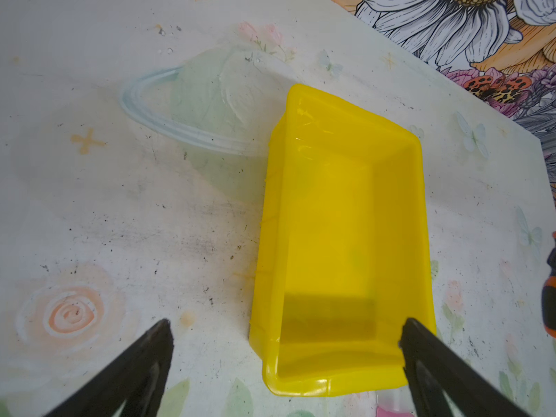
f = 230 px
Input: Estimate the depth separation of point (436, 212) relative to point (196, 304). Give it in centimeters. Leave out the unit.
Output: 16.0
Input: Which one is farther, camera-wise: point (376, 373) or point (479, 171)?
Output: point (479, 171)
Input: Of point (140, 216) and point (202, 66), which one is farther from the camera?
Output: point (202, 66)
